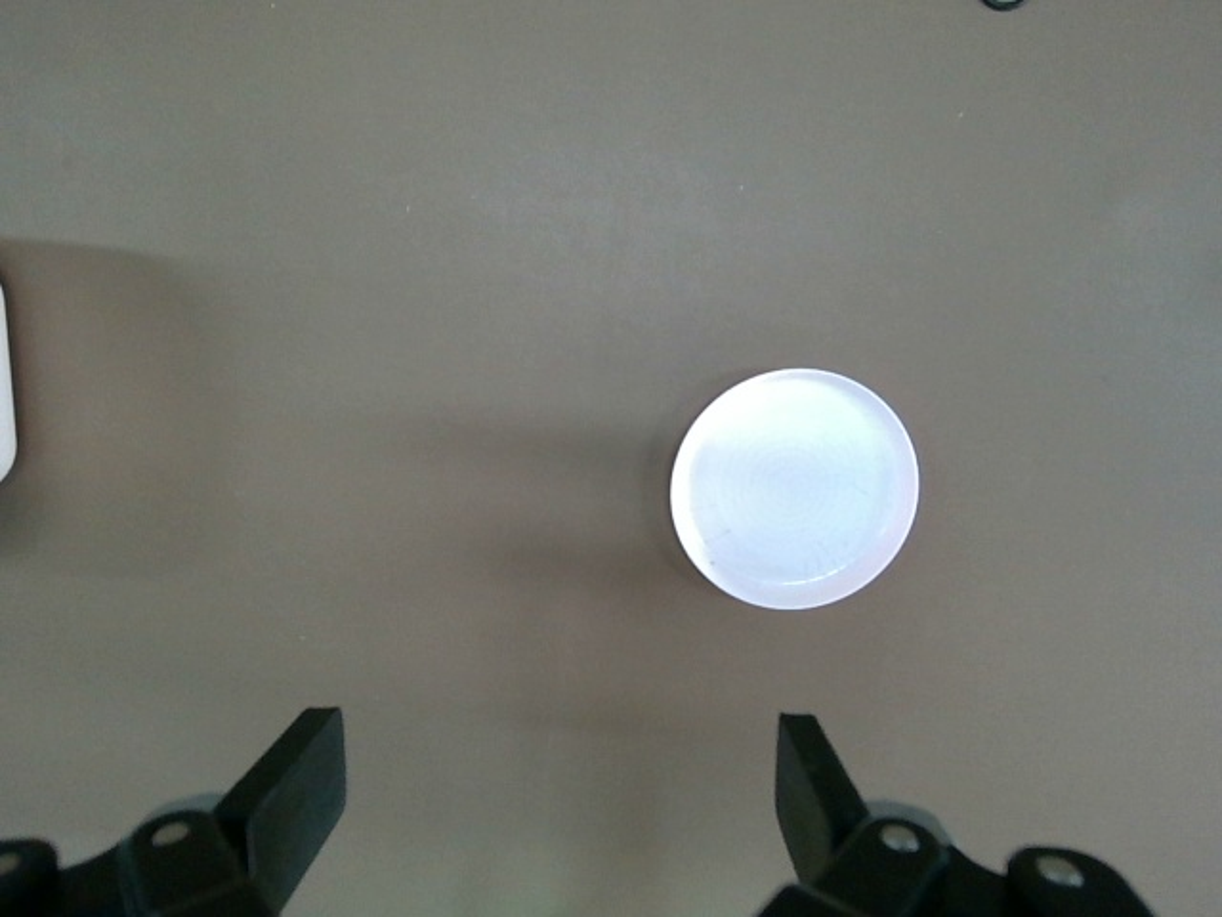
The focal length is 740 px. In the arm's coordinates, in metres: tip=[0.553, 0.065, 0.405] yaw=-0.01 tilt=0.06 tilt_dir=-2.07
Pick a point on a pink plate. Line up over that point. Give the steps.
Pink plate: pixel (795, 490)
Going straight down, the gripper lands at: (611, 450)
Gap right in the image ≈ 0.140 m
Gap up in the image ≈ -0.031 m
Image right, in the arm's axes = (cos(yaw), sin(yaw)) = (cos(-0.01), sin(-0.01)) = (1.000, -0.010)
Image up, in the arm's axes = (-sin(yaw), cos(yaw)) = (0.010, 1.000)
Move = gap right × image right + gap up × image up = 0.140 × (1.000, -0.010) + (-0.031) × (0.010, 1.000) = (0.140, -0.032) m
Target = tip + move = (0.553, 0.065) + (0.140, -0.032) = (0.693, 0.033) m
Length of the move = √(0.140² + (-0.032)²) = 0.144 m
Lined up already (within 0.02 m)? 0.144 ≥ 0.02, so no
